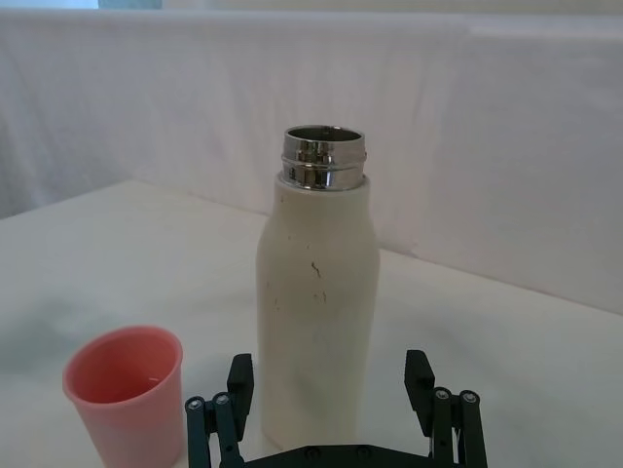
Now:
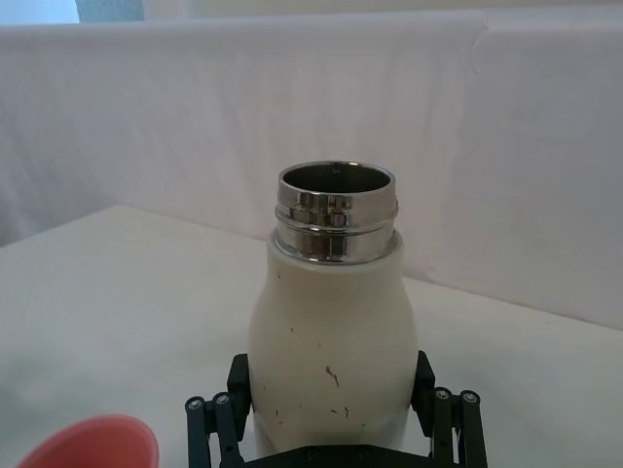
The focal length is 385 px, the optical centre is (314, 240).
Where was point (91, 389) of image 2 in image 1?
[115, 327]
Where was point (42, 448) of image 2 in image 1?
[93, 345]
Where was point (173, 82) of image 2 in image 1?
[189, 66]
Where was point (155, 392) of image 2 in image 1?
[169, 331]
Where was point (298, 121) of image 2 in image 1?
[301, 106]
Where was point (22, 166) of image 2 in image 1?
[42, 140]
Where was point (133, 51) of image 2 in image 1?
[154, 36]
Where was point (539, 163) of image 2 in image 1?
[509, 151]
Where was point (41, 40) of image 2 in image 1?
[67, 22]
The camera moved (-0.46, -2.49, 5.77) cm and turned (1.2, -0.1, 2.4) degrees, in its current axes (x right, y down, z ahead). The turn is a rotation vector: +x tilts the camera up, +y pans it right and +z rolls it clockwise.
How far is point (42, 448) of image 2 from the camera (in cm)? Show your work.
Same point in image 1: (93, 345)
Lens distortion: small
Without the rotation = (93, 345) rotated by (-1.2, 0.1, -2.4) degrees = (97, 363)
Parallax in y = 363 − 448 = -85 px
Pixels from centre = 363 − 240 = 123 px
Depth = (focal length × move down − pixels from centre × move ahead) ÷ parallax = (385 × (-2.49) − 123 × 5.77) ÷ (-85) = (-958.65 − 709.71) ÷ (-85) = -1668.36 ÷ (-85) = 19.6 cm
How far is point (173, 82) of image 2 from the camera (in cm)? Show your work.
Same point in image 1: (189, 66)
Lens distortion: small
Without the rotation = (189, 66) rotated by (-1.2, 0.1, -2.4) degrees = (184, 81)
Parallax in x = 184 − 173 = 11 px
Pixels from centre = 184 − 314 = -130 px
Depth = (focal length × move right − pixels from centre × move ahead) ÷ parallax = (385 × (-0.46) − (-130) × 5.77) ÷ 11 = (-177.1 − (-750.1)) ÷ 11 = 573 ÷ 11 = 52.1 cm
